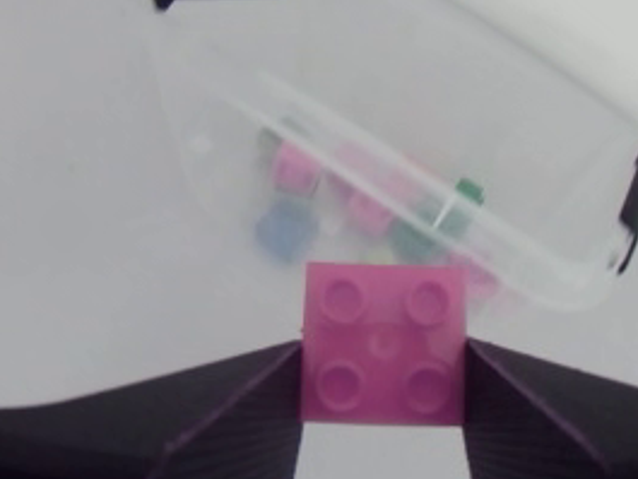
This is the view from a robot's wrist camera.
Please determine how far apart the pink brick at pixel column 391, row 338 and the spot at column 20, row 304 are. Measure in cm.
About 32.7 centimeters apart.
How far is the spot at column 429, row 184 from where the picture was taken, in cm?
20.2 centimeters from the camera.
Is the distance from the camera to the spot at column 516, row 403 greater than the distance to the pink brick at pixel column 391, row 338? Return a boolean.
false
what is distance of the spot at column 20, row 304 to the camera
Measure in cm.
The camera is 33.9 centimeters from the spot at column 20, row 304.
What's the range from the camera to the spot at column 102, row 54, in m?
The camera is 0.487 meters from the spot at column 102, row 54.
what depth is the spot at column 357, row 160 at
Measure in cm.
Its depth is about 21.4 centimeters.
